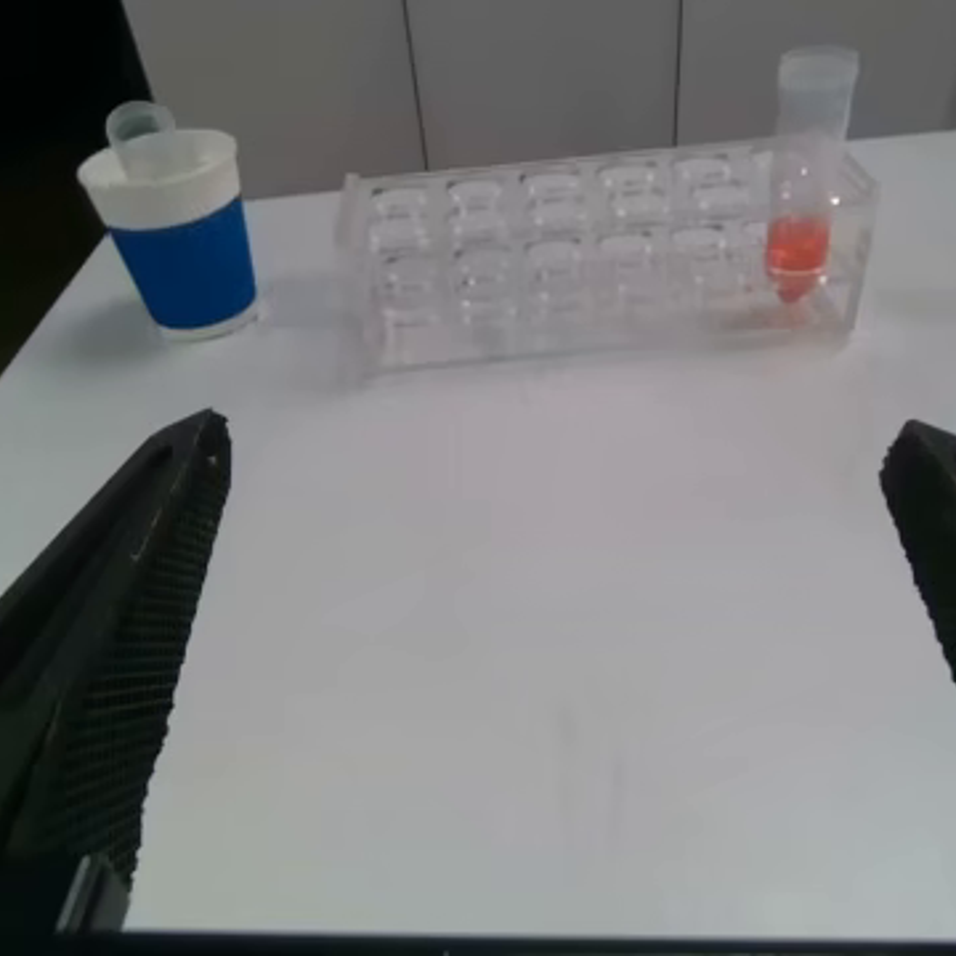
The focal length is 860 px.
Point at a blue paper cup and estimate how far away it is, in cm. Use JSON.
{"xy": [176, 213], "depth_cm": 41.6}
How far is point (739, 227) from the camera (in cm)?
38.2
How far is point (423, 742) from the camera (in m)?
0.265
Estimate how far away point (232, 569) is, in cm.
32.9
